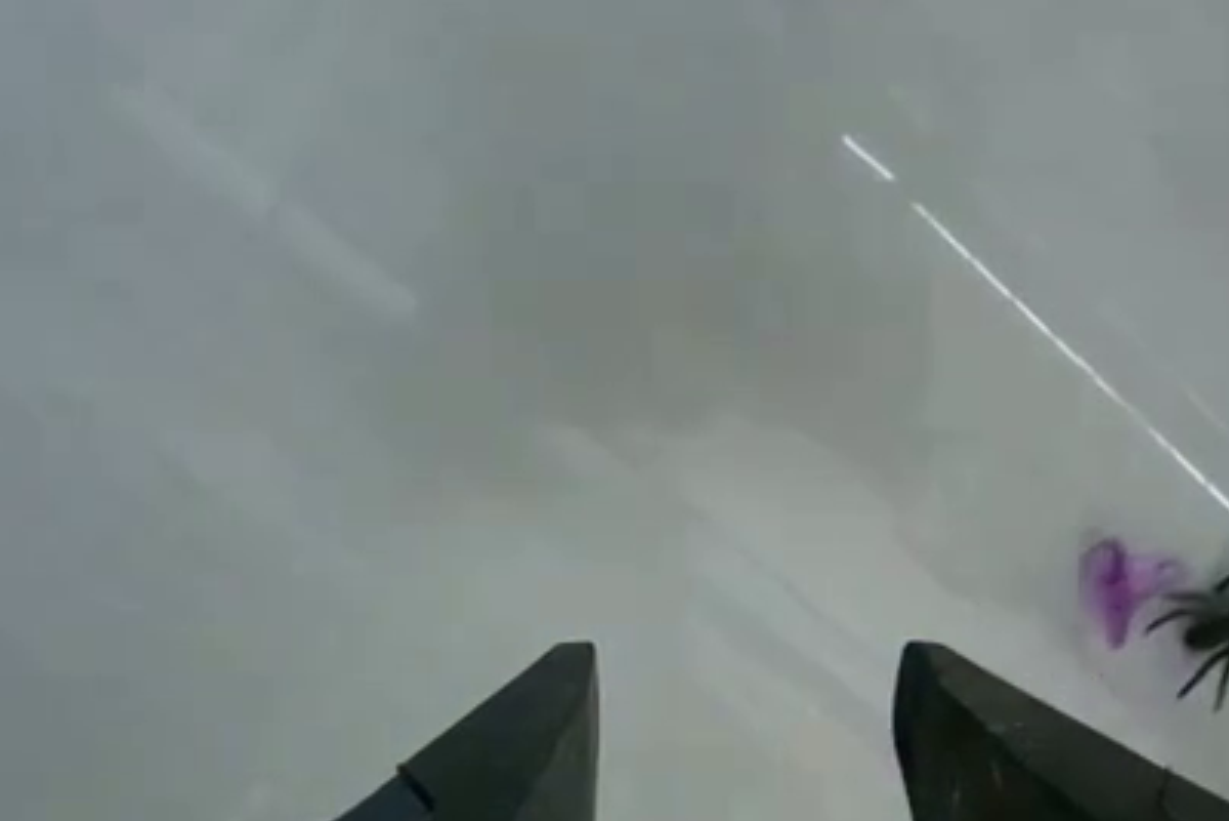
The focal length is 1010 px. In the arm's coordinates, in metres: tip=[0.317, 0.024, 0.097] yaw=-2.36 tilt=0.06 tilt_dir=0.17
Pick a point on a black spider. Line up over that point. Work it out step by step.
Black spider: pixel (1227, 619)
Spot straight below the gripper: (754, 467)
Offset right in the image ≈ 0.103 m
Offset up in the image ≈ -0.035 m
Image right, in the arm's axes = (cos(yaw), sin(yaw)) = (cos(-2.36), sin(-2.36)) = (-0.710, -0.704)
Image up, in the arm's axes = (-sin(yaw), cos(yaw)) = (0.704, -0.710)
Move = offset right × image right + offset up × image up = 0.103 × (-0.710, -0.704) + (-0.035) × (0.704, -0.710) = (-0.098, -0.048) m
Target = tip + move = (0.317, 0.024) + (-0.098, -0.048) = (0.219, -0.024) m
Length of the move = √((-0.098)² + (-0.048)²) = 0.109 m
Lined up before moving (within 0.02 m)? 0.109 ≥ 0.02, so no
